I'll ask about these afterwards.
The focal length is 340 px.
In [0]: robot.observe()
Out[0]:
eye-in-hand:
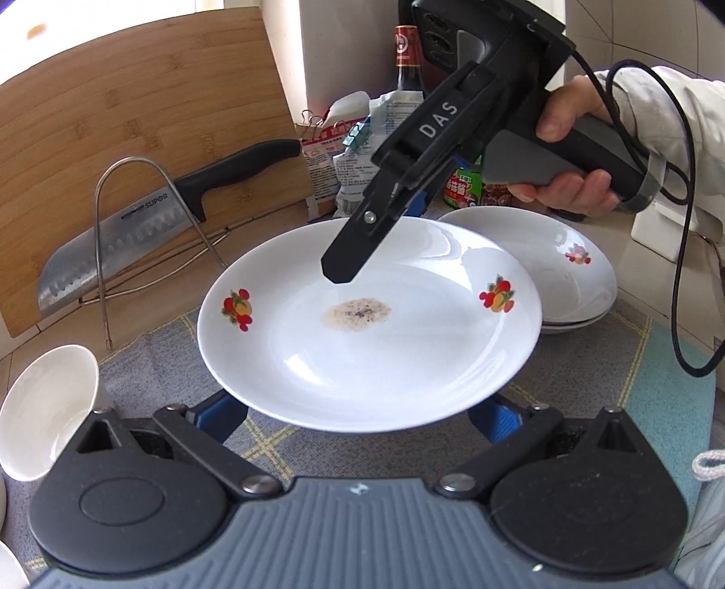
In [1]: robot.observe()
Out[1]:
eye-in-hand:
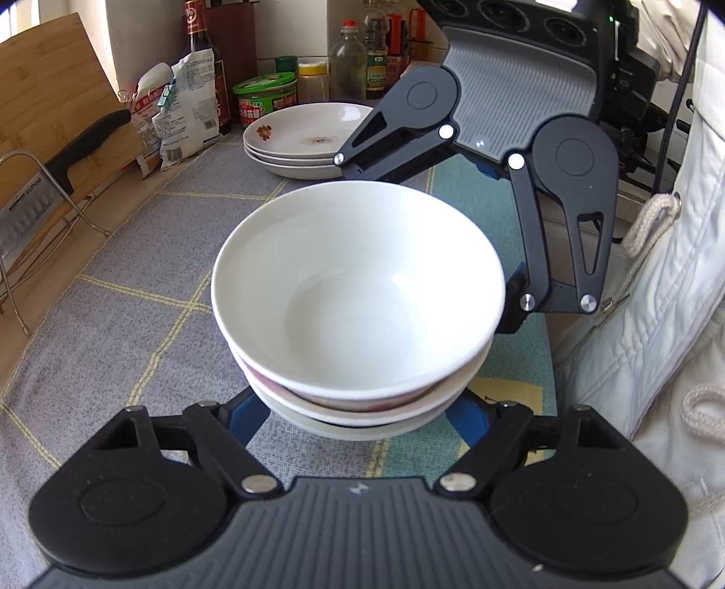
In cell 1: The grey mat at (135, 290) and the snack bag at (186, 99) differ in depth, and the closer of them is the grey mat.
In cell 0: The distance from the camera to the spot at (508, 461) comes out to 6.5cm.
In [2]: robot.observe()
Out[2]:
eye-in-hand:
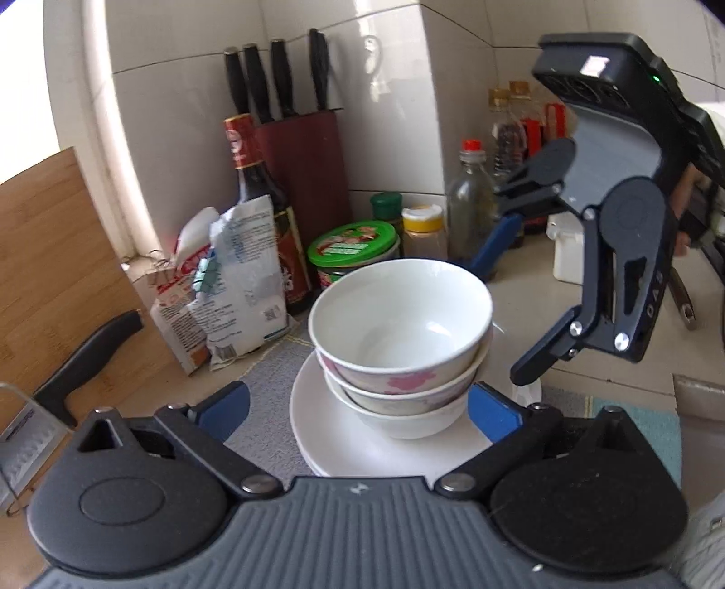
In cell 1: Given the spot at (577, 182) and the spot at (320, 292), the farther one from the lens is the spot at (320, 292).
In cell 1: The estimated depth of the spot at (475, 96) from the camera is 13.6cm.
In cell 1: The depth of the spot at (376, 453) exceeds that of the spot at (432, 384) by 7.6cm.
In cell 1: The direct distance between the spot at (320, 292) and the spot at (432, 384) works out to 8.4cm.
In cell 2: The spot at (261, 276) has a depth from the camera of 34.4cm.
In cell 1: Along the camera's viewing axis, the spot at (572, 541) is 3.7cm out.
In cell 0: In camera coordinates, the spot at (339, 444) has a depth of 18.9cm.
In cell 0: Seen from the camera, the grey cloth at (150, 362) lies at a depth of 23.6cm.
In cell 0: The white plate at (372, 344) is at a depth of 17.2cm.
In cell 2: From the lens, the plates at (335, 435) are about 23.2cm away.
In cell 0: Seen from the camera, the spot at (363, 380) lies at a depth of 15.3cm.
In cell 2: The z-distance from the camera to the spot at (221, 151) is 38.8cm.
